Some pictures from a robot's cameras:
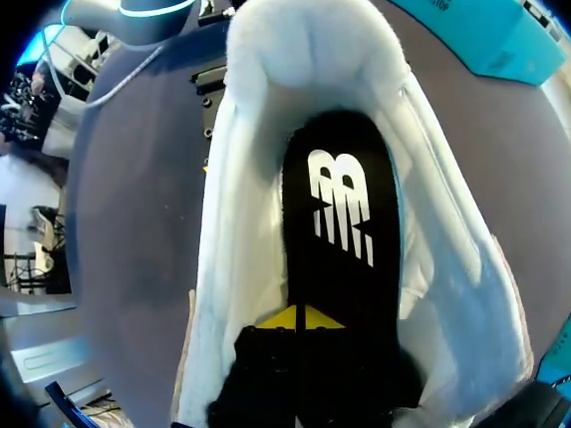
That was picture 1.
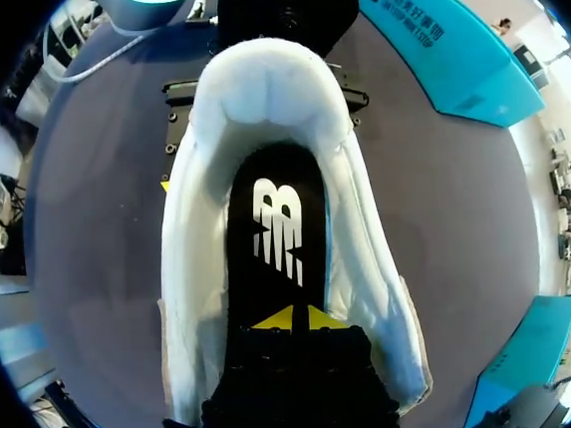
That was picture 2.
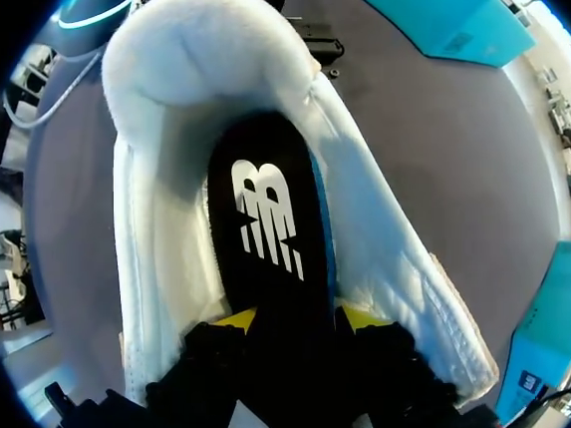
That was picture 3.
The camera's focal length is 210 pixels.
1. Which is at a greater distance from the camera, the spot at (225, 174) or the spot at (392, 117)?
spot at (392, 117)
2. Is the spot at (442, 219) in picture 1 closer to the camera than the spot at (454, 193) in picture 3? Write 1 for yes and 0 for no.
1
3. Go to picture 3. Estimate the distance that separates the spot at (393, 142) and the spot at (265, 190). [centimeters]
11.3
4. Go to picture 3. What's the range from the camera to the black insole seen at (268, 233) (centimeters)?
9.5
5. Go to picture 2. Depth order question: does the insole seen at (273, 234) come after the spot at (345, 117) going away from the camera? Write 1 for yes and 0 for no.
1
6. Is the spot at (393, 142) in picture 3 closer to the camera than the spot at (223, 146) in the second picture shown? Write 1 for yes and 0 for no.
0
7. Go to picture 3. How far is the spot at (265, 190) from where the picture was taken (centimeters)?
9.5
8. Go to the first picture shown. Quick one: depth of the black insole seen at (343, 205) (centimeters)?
9.8
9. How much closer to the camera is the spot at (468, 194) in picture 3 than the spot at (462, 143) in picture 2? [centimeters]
5.6
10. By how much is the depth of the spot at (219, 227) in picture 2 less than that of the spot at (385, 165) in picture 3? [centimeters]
2.7
